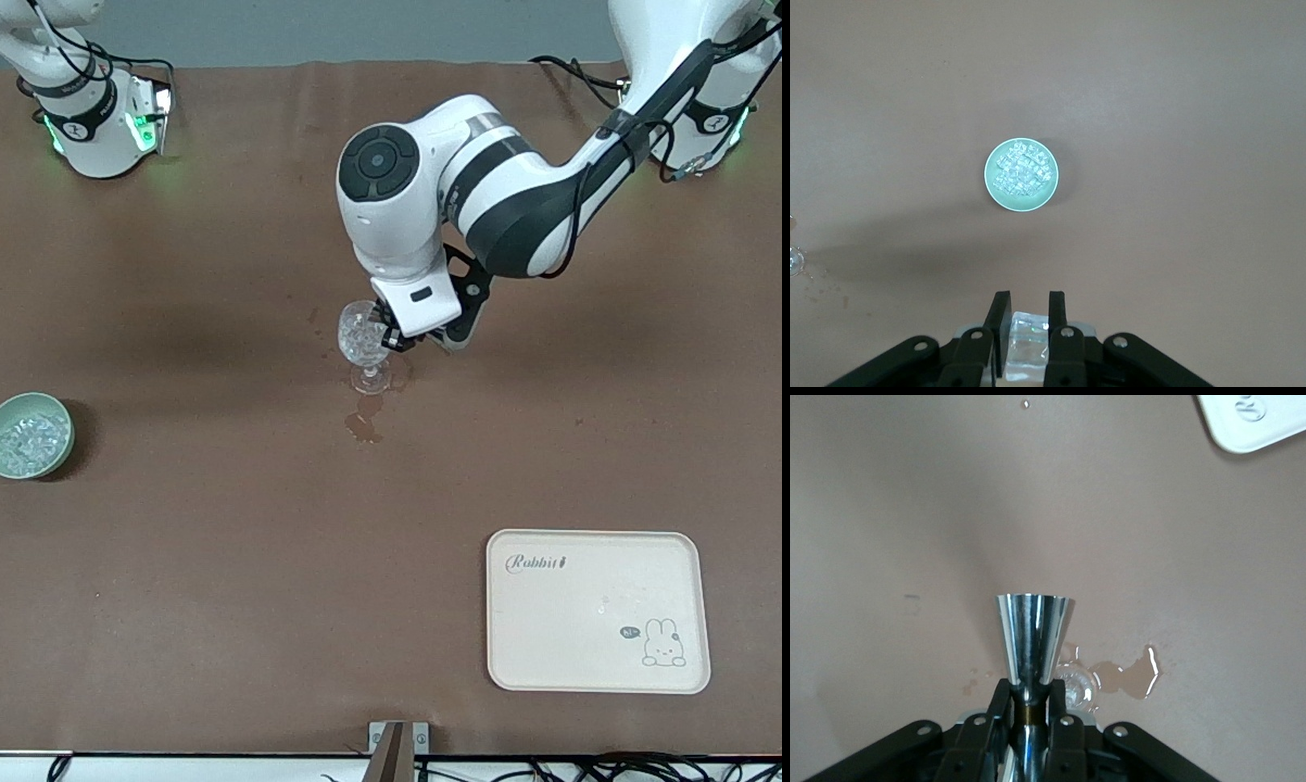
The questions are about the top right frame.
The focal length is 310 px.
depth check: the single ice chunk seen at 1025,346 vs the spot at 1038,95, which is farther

spot at 1038,95

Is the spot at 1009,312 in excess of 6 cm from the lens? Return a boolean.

True

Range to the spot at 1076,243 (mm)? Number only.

643

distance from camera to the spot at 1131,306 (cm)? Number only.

66.8

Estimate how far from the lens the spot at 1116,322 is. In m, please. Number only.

0.673

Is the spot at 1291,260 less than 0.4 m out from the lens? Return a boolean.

False

